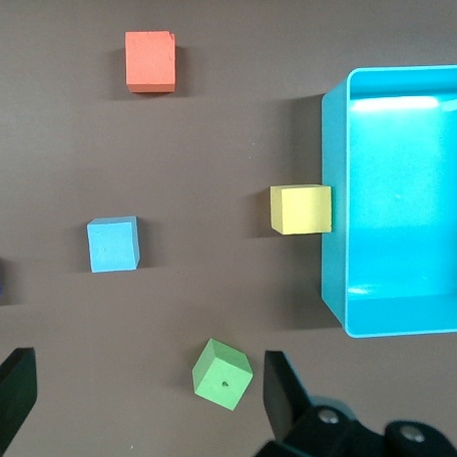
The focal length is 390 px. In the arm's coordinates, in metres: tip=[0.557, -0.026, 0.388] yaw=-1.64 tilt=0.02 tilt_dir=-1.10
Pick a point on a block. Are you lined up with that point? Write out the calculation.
Block: pixel (221, 372)
Going straight down, the gripper lands at: (164, 230)
Gap right in the picture ≈ 0.075 m
Gap up in the picture ≈ -0.186 m
Picture right, in the arm's axes = (cos(yaw), sin(yaw)) = (cos(-1.64), sin(-1.64)) = (-0.069, -0.998)
Picture up, in the arm's axes = (-sin(yaw), cos(yaw)) = (0.998, -0.069)
Move = gap right × picture right + gap up × picture up = 0.075 × (-0.069, -0.998) + (-0.186) × (0.998, -0.069) = (-0.191, -0.062) m
New position = tip + move = (0.557, -0.026) + (-0.191, -0.062) = (0.366, -0.088) m
Distance to move = √((-0.191)² + (-0.062)²) = 0.201 m
Lined up (within 0.02 m)? 0.201 ≥ 0.02, so no
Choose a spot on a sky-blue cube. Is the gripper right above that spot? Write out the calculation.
Sky-blue cube: pixel (112, 237)
Going straight down, the gripper lands at: (164, 230)
Gap right in the picture ≈ -0.065 m
Gap up in the picture ≈ 0.000 m
Picture right, in the arm's axes = (cos(yaw), sin(yaw)) = (cos(-1.64), sin(-1.64)) = (-0.069, -0.998)
Picture up, in the arm's axes = (-sin(yaw), cos(yaw)) = (0.998, -0.069)
Move = gap right × picture right + gap up × picture up = -0.065 × (-0.069, -0.998) + 0.000 × (0.998, -0.069) = (0.004, 0.065) m
New position = tip + move = (0.557, -0.026) + (0.004, 0.065) = (0.561, 0.039) m
Distance to move = √(0.004² + 0.065²) = 0.065 m
Lined up (within 0.02 m)? 0.065 ≥ 0.02, so no
